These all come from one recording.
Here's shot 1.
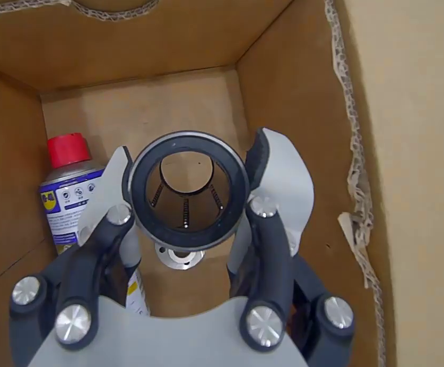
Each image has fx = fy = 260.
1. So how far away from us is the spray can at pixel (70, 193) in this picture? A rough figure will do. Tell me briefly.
Around 195 millimeters.
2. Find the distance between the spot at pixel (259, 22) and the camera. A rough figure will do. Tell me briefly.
It's about 180 millimeters away.
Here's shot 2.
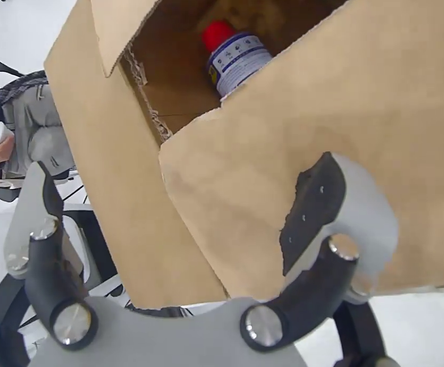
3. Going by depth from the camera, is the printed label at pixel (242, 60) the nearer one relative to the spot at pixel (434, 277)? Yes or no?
No
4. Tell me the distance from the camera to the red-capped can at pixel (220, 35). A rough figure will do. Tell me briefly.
About 265 millimeters.
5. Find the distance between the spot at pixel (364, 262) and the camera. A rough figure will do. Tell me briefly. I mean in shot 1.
Depth: 165 millimeters.
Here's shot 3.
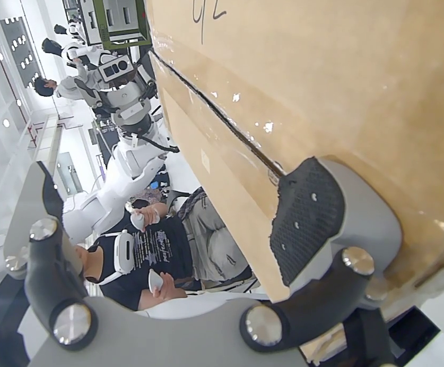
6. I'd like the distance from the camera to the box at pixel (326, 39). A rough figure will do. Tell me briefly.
82 millimeters or so.
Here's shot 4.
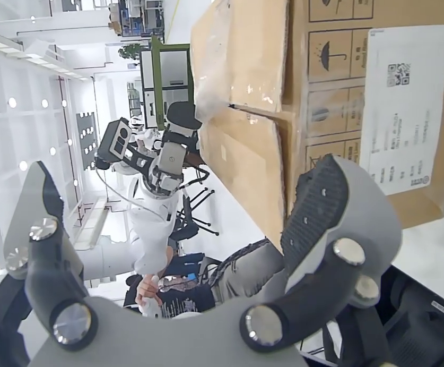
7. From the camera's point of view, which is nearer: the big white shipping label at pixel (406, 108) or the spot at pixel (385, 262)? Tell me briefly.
That would be the spot at pixel (385, 262).
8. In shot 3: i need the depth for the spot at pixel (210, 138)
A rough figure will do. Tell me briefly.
The depth is 208 millimeters.
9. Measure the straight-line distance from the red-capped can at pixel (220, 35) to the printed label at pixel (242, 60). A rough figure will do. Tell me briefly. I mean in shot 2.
I'd say 53 millimeters.
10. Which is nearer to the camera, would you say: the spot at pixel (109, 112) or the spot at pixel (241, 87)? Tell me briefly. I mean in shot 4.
The spot at pixel (241, 87) sits closer.
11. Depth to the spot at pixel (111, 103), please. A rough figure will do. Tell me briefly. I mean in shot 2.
Looks like 216 millimeters.
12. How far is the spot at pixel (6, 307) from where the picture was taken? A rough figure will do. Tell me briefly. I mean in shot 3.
66 millimeters from the camera.
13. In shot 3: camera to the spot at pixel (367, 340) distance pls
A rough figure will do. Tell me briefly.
Close to 75 millimeters.
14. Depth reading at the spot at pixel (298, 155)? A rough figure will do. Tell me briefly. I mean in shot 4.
It's roughly 191 millimeters from the lens.
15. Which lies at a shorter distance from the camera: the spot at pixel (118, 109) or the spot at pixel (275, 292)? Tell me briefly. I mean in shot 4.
Looks like the spot at pixel (275, 292).
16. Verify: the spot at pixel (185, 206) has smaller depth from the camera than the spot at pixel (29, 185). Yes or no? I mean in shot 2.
No
